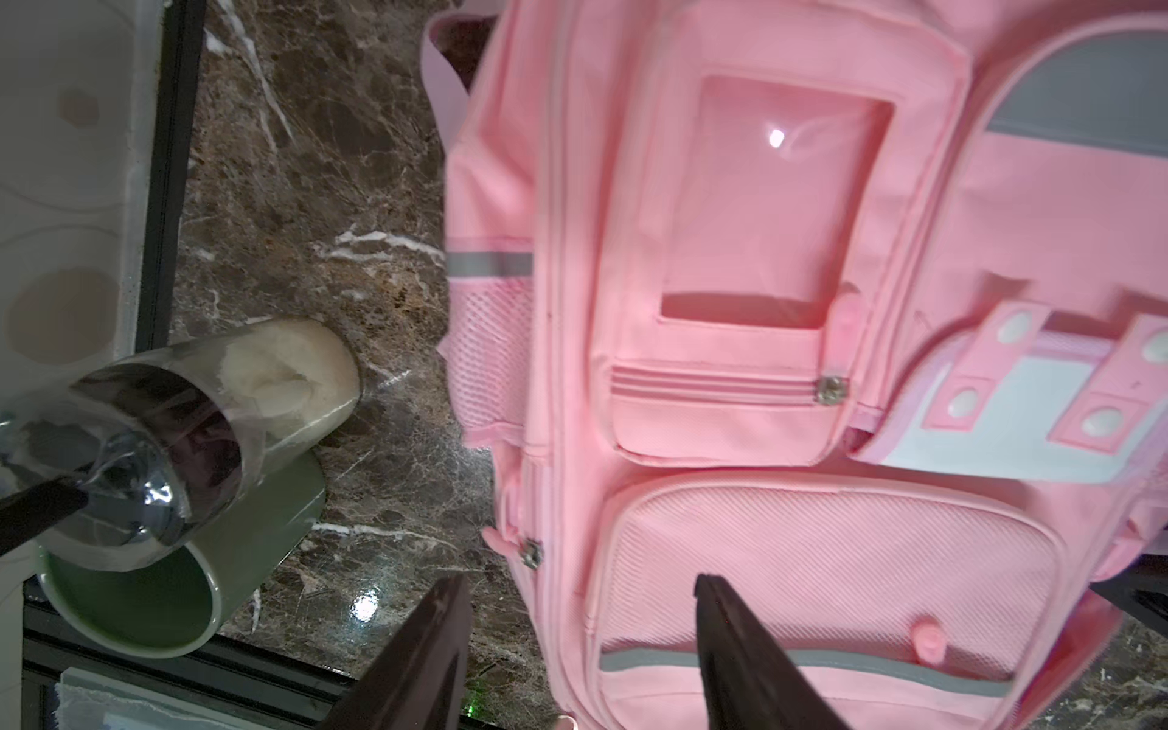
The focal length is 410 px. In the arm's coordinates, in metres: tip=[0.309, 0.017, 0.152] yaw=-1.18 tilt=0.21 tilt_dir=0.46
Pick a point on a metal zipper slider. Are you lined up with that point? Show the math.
Metal zipper slider: at (530, 555)
Spot straight below the gripper: (583, 447)
Offset right in the picture ≈ -0.024 m
Offset up in the picture ≈ -0.050 m
Picture right, in the arm's axes = (cos(yaw), sin(yaw)) = (cos(-1.18), sin(-1.18)) = (0.381, -0.925)
Picture up, in the arm's axes = (-sin(yaw), cos(yaw)) = (0.925, 0.381)
Move = offset right × picture right + offset up × picture up = -0.024 × (0.381, -0.925) + (-0.050) × (0.925, 0.381) = (-0.055, 0.003) m
New position = tip + move = (0.309, 0.017) + (-0.055, 0.003) = (0.254, 0.020) m
Length of the move = √((-0.055)² + 0.003²) = 0.055 m
Lined up (within 0.02 m)? 0.055 ≥ 0.02, so no
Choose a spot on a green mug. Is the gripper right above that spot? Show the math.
Green mug: at (159, 600)
Spot straight below the gripper: (583, 447)
Offset right in the picture ≈ -0.209 m
Offset up in the picture ≈ -0.083 m
Picture right, in the arm's axes = (cos(yaw), sin(yaw)) = (cos(-1.18), sin(-1.18)) = (0.381, -0.925)
Picture up, in the arm's axes = (-sin(yaw), cos(yaw)) = (0.925, 0.381)
Move = offset right × picture right + offset up × picture up = -0.209 × (0.381, -0.925) + (-0.083) × (0.925, 0.381) = (-0.156, 0.162) m
New position = tip + move = (0.309, 0.017) + (-0.156, 0.162) = (0.153, 0.179) m
Length of the move = √((-0.156)² + 0.162²) = 0.225 m
Lined up (within 0.02 m)? 0.225 ≥ 0.02, so no
